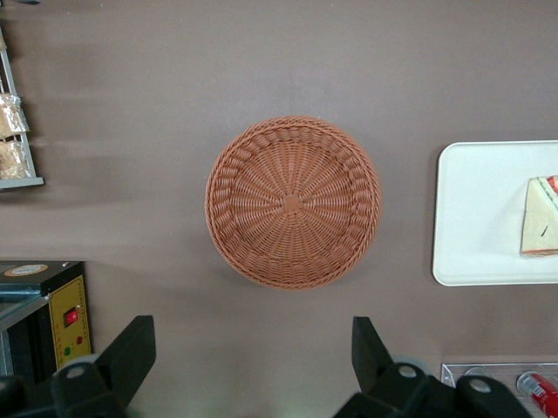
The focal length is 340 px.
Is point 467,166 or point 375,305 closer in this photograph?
point 467,166

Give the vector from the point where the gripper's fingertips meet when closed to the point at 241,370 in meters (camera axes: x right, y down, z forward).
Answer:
(-0.069, 0.262, 0.510)

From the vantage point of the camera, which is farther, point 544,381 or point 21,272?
point 544,381

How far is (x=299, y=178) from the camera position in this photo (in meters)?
0.59

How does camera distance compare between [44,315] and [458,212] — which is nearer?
[44,315]

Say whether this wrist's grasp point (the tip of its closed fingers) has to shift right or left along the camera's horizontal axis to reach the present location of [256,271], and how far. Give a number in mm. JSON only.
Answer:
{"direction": "left", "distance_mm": 31}

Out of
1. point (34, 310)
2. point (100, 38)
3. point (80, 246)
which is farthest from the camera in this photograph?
point (80, 246)

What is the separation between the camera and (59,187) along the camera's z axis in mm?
613

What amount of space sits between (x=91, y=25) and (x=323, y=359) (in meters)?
0.73

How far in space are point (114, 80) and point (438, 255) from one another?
65.8cm

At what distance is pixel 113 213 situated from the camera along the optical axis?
0.62 metres

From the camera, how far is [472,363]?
66.6cm

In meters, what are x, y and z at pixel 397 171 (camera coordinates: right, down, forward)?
(0.207, -0.076, 0.603)

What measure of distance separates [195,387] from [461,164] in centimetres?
66.8

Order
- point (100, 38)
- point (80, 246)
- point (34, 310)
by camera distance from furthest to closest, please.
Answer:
1. point (80, 246)
2. point (100, 38)
3. point (34, 310)

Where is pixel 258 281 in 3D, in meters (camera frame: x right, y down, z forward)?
(-0.040, 0.118, 0.587)

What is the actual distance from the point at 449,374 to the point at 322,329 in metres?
0.27

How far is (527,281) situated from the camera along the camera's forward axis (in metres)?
0.64

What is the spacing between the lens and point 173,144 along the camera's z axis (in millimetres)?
598

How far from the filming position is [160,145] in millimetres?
599

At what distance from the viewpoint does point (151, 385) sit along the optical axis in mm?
681

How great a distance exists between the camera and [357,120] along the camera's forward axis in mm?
589

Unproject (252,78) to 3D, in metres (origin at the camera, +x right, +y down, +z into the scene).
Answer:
(-0.050, -0.231, 0.578)

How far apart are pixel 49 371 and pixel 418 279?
0.66 metres

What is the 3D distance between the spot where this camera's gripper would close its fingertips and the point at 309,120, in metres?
0.42

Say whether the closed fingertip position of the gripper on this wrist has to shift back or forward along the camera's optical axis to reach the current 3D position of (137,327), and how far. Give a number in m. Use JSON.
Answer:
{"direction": "back", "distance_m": 0.030}

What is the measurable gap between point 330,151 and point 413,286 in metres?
0.30
